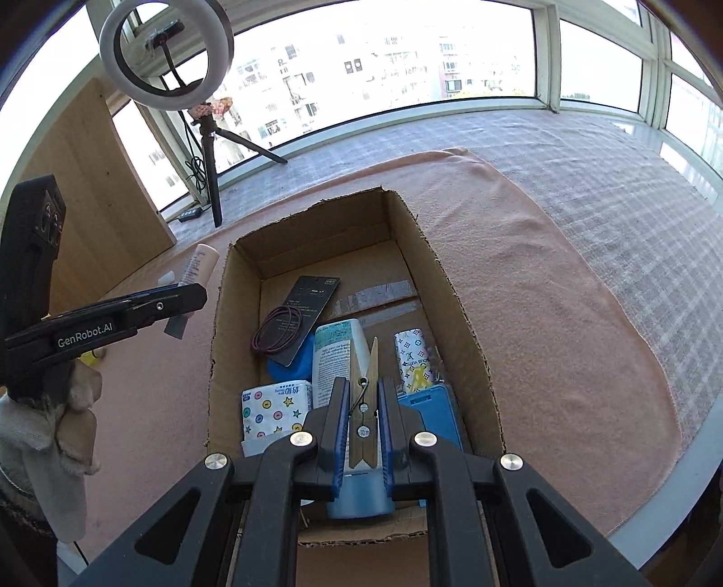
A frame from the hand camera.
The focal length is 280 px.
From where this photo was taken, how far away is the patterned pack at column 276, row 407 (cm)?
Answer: The patterned pack at column 276, row 407 sits about 17.8 centimeters away.
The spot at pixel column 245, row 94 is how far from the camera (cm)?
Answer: The spot at pixel column 245, row 94 sits about 39.5 centimeters away.
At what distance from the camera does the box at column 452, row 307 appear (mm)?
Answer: I'd estimate 167 millimeters.
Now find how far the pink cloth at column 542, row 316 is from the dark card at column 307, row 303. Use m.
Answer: approx 0.211 meters
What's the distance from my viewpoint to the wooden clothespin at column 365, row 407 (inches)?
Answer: Approximately 4.5 inches.
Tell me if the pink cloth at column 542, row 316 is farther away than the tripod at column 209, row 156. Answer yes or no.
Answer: no
